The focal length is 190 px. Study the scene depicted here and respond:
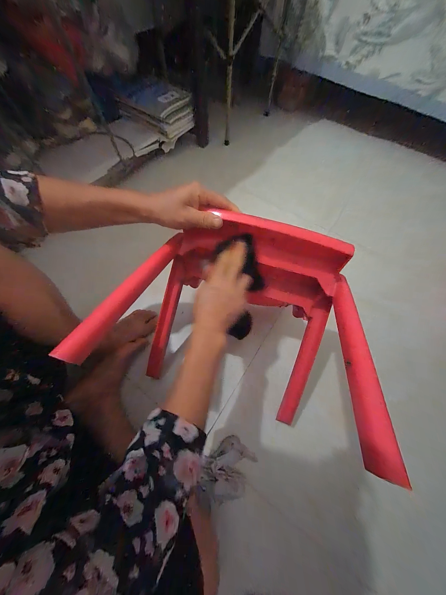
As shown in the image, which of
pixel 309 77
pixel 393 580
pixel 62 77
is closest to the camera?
pixel 393 580

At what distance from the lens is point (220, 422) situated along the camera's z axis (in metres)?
0.467

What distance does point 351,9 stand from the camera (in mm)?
707

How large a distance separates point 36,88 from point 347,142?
136.2cm

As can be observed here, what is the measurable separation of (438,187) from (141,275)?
4.459 feet

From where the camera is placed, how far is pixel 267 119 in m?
1.070

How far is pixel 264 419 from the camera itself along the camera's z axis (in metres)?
0.467

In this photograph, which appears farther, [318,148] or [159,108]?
[318,148]

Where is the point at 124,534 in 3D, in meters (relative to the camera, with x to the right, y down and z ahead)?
(-0.082, 0.198, 0.158)

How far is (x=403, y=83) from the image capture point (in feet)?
2.419

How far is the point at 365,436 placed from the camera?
16.8cm

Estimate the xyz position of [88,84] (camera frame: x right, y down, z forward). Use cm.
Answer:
(-52.0, -82.4, 73.0)

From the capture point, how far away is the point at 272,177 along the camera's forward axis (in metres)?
1.087

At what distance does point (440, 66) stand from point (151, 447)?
1360 millimetres

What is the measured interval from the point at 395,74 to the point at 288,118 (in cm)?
48.6

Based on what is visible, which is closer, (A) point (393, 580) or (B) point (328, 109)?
(A) point (393, 580)

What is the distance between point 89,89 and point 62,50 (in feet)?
0.346

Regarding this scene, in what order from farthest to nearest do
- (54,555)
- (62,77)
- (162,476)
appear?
(62,77), (162,476), (54,555)

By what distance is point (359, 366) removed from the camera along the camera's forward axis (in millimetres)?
202

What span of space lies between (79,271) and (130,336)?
0.347 m

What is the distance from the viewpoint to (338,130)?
990 mm

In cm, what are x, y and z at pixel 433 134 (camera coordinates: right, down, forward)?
(89.8, -69.7, 80.5)
